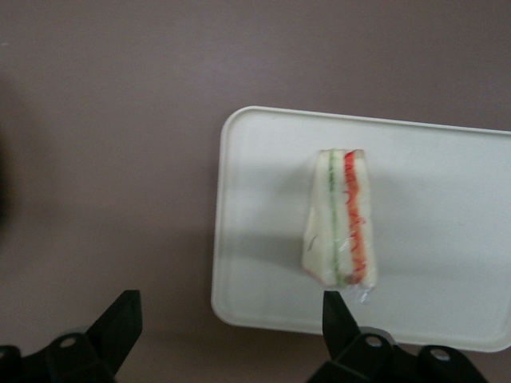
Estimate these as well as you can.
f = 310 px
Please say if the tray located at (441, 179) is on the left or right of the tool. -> right
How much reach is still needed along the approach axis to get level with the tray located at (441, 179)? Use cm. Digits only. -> 18.4
